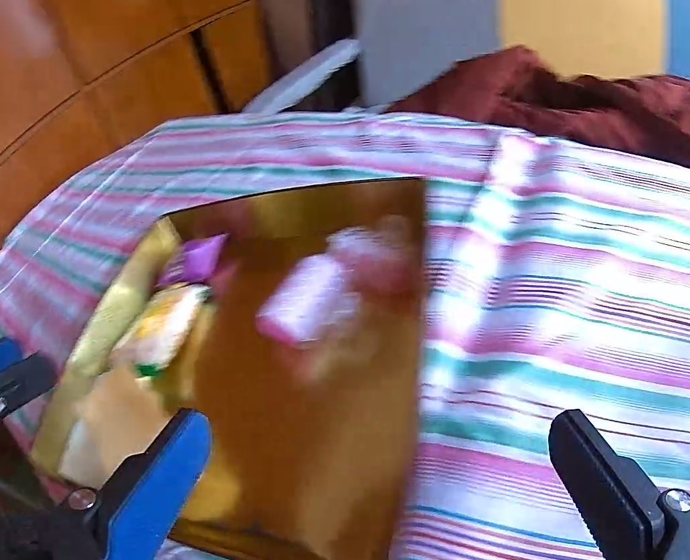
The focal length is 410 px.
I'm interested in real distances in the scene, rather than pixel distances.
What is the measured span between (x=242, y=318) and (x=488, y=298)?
19.4 cm

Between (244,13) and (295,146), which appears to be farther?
(244,13)

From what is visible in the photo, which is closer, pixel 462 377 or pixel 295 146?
pixel 462 377

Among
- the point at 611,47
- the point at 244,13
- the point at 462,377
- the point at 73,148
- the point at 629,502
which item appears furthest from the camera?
the point at 244,13

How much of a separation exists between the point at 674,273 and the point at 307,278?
289 mm

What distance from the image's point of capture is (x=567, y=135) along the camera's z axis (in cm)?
44.9

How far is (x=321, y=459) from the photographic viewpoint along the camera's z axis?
0.232 meters

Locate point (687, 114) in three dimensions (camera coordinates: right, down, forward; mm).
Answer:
(451, -229, 375)

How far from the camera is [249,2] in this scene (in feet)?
3.901

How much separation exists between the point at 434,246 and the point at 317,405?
0.158 m

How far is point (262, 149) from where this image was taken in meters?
0.547

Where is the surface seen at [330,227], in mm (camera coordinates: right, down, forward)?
(-13, -47, 363)

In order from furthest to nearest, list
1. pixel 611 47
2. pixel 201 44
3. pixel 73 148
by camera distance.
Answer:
pixel 201 44 > pixel 73 148 > pixel 611 47

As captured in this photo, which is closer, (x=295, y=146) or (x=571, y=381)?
(x=571, y=381)

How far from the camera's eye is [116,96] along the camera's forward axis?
2.922ft

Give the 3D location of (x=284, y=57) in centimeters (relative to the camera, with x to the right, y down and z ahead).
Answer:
(-24.2, -84.1, 139.3)

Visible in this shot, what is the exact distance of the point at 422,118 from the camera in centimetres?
51.3

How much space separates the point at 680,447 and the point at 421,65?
97.9cm

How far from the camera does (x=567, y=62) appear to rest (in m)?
0.723

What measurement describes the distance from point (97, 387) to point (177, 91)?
43.41 inches

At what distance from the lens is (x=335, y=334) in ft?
0.963

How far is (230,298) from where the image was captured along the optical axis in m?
0.352

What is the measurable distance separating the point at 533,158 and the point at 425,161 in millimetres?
118
